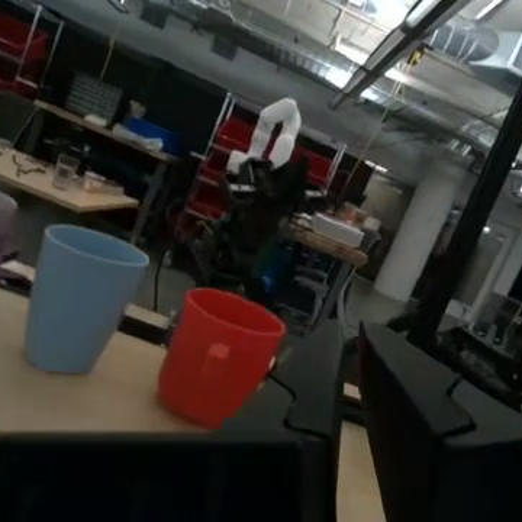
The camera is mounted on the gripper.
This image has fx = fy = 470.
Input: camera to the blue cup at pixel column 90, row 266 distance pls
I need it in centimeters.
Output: Approximately 33.9 centimeters
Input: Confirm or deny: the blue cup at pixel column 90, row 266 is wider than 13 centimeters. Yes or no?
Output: No
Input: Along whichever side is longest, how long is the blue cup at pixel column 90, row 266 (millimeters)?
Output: Approximately 117 millimeters
